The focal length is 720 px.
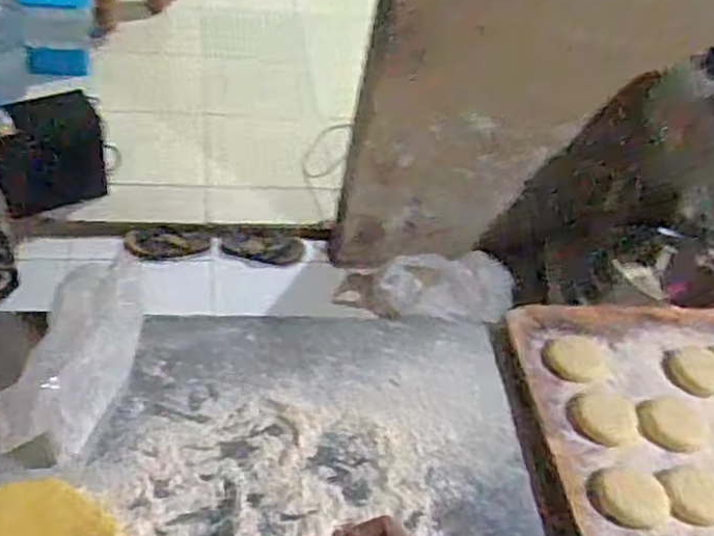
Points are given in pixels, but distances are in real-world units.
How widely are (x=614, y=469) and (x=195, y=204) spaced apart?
5.821 ft

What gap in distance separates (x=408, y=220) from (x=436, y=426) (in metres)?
1.393

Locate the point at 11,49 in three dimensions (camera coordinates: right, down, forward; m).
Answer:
(-1.257, -0.793, 2.553)

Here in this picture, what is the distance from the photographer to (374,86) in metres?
1.916

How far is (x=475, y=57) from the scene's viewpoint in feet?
6.300

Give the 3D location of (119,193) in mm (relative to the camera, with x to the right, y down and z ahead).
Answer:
(-730, -227, 2156)

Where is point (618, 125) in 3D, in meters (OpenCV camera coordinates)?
(0.628, -0.342, 1.880)

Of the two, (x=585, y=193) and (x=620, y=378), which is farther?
(x=585, y=193)

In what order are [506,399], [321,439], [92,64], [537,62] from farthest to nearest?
[92,64]
[537,62]
[506,399]
[321,439]

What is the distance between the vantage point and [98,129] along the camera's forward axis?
2.093 m

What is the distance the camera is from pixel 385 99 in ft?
6.249

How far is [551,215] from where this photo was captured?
6.691 feet

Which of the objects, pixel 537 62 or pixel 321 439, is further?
pixel 537 62

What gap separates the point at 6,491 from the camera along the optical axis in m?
0.539

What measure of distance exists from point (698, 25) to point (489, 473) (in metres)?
1.498

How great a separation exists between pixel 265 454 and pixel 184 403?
89 millimetres

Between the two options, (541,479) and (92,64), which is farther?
(92,64)

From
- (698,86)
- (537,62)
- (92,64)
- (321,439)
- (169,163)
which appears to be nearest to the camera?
(321,439)

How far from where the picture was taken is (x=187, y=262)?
1985mm

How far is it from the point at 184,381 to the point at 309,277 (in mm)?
1262

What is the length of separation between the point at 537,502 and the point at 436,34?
1470 mm

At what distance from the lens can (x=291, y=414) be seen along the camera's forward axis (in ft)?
2.088

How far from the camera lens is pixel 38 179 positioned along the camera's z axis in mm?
1981
